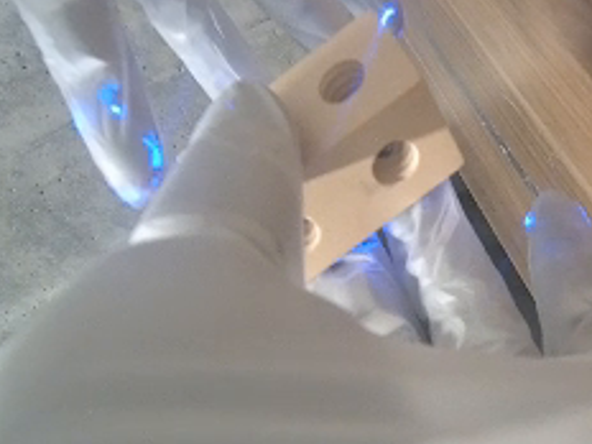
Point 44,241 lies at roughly 90.7 centimeters from the camera.
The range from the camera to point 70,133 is 81.9 centimeters.
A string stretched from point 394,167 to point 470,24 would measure 28.3 centimeters.
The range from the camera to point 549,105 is 28.6 centimeters.
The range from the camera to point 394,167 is 12.9 centimeters.
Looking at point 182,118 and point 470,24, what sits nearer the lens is point 470,24.
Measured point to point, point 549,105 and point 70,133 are 65.4 centimeters apart.
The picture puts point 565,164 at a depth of 29.7 centimeters.
